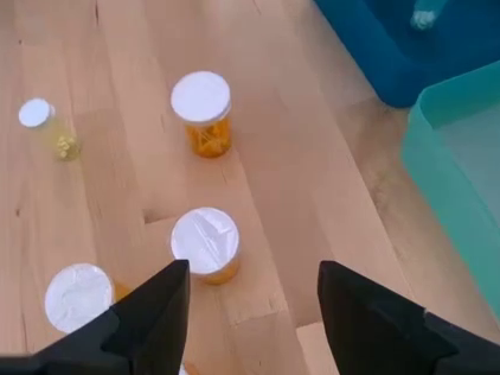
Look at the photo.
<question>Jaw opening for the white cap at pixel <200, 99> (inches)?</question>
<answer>~1.8 inches</answer>
